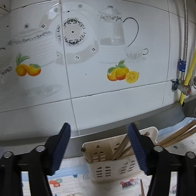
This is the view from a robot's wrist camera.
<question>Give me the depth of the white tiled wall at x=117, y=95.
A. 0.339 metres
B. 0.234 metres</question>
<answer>A.</answer>
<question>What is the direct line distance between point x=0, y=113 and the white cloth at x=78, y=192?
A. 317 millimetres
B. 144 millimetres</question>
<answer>A.</answer>
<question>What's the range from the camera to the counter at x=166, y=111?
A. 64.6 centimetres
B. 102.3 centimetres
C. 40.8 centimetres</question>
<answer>C.</answer>
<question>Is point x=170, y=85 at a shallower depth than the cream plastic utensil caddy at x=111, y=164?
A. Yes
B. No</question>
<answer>B.</answer>
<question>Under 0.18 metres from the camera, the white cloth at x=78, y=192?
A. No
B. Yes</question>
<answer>A.</answer>
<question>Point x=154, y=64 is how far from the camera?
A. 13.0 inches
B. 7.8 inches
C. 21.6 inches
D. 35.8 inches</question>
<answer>A.</answer>
